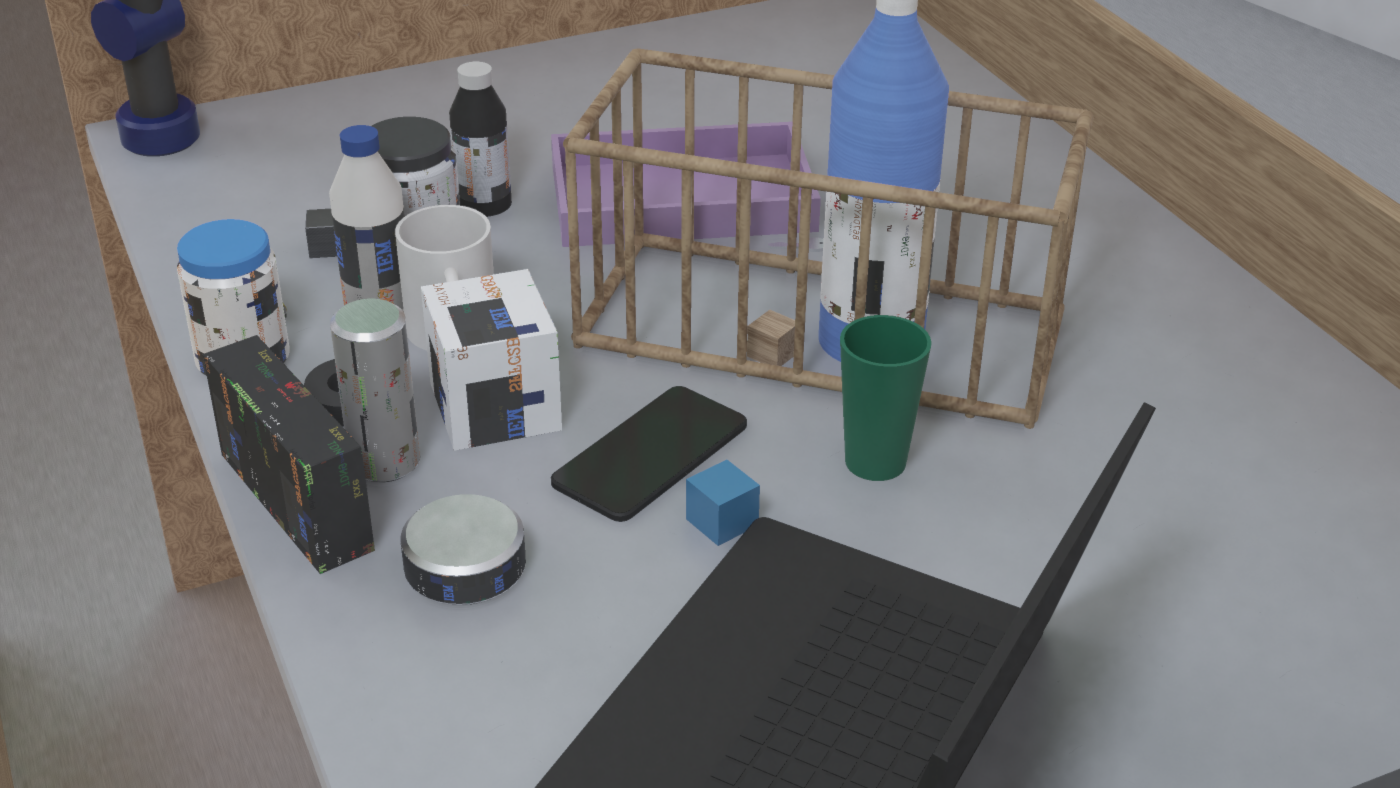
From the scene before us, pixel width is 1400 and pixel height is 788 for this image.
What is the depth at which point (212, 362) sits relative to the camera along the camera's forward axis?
51.17 inches

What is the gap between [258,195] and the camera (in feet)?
5.519

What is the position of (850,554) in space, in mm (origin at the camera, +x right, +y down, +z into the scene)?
(105, 112, 1261)

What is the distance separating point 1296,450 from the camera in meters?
1.380

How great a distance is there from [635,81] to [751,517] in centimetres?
42.4

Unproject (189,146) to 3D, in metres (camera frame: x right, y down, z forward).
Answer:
(-0.498, -0.241, 1.755)

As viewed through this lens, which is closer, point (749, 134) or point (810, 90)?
point (749, 134)

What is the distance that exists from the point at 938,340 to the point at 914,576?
12.20 inches

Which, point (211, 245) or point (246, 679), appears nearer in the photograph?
point (211, 245)

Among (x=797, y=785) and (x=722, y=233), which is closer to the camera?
(x=797, y=785)

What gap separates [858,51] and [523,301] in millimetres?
314

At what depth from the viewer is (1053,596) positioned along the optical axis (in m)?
1.058

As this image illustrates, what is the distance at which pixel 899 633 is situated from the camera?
119.8cm

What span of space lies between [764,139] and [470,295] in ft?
1.517

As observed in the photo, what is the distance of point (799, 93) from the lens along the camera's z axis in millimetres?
1476

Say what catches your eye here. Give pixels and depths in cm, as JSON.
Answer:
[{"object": "key", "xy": [813, 245], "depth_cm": 161.1}]

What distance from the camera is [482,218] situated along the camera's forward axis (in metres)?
1.466

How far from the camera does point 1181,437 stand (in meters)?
1.393
